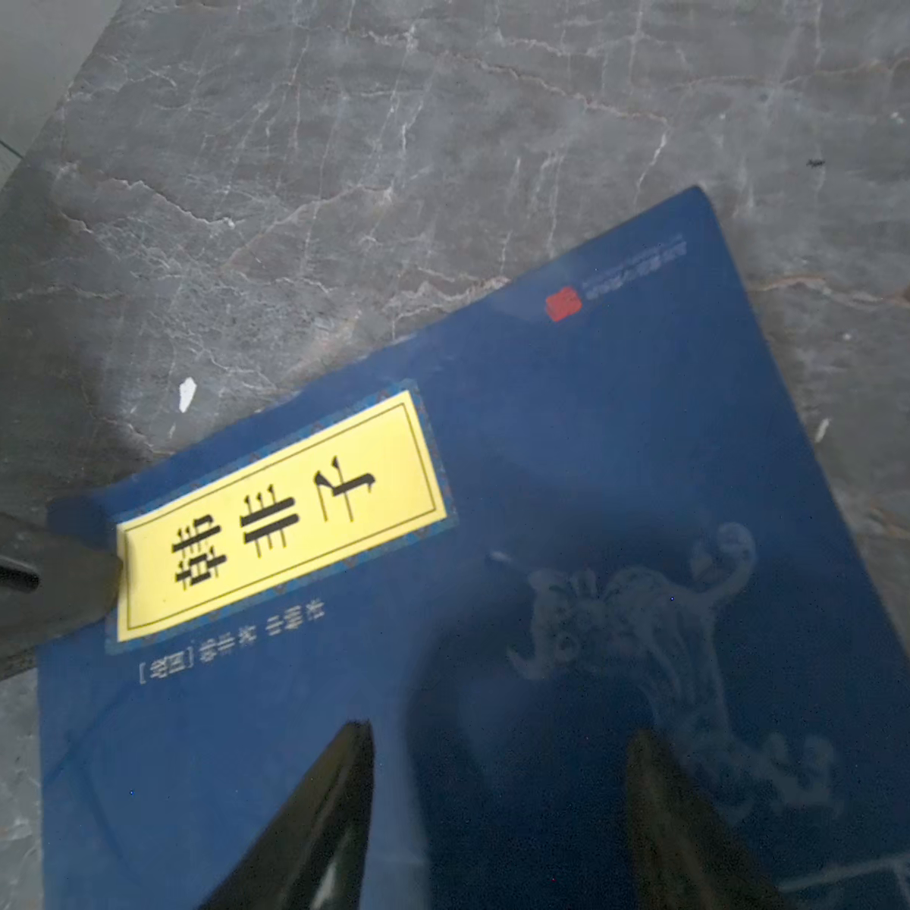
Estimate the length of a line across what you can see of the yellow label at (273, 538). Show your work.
True size ≈ 3.4 cm
Edge pixels: (245, 467), (290, 580)
Size in the image = √((290 − 245)² + (580 − 467)²) = 122 px
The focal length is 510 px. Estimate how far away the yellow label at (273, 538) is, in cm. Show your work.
Distance = focal length × true size ÷ size in the image = 510 × 3.4 ÷ 122 = 14.2 cm
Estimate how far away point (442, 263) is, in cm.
14.6
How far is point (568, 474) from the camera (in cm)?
11.6
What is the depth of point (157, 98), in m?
0.201
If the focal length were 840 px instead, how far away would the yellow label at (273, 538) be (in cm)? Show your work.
Distance = focal length × true size ÷ size in the image = 840 × 3.4 ÷ 122 = 23.4 cm
